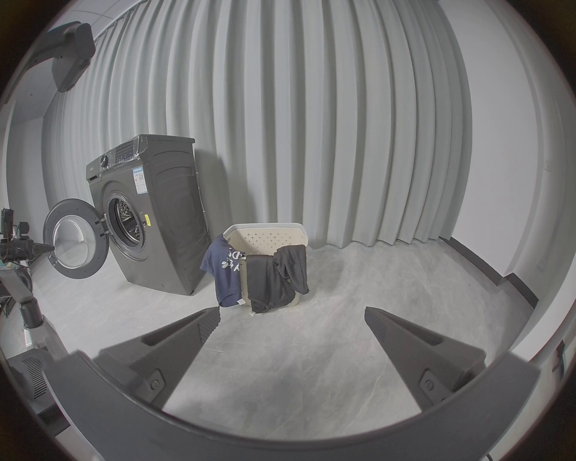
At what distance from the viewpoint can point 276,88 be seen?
0.778m

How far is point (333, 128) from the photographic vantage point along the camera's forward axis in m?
0.880

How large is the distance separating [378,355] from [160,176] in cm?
119.3

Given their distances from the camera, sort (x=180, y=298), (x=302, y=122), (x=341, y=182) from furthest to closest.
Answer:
(x=341, y=182)
(x=302, y=122)
(x=180, y=298)

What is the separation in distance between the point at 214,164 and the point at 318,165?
0.716 meters

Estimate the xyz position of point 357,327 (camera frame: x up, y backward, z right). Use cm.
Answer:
(-44.3, -60.5, 31.5)

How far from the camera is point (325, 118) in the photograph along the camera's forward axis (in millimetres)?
820

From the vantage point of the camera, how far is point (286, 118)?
823mm

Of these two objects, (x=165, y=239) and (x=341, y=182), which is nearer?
(x=165, y=239)

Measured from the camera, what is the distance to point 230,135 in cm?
86.8

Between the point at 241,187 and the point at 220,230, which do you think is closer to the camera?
the point at 241,187

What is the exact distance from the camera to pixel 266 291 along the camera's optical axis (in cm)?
60.4

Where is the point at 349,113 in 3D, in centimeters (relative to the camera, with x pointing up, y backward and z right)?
(73.7, -80.6, 38.6)

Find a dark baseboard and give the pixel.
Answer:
[486, 269]

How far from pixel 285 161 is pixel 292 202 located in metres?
0.270

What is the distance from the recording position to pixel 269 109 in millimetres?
820

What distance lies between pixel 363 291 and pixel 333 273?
22.0 cm

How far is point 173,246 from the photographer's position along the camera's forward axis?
65.7 centimetres
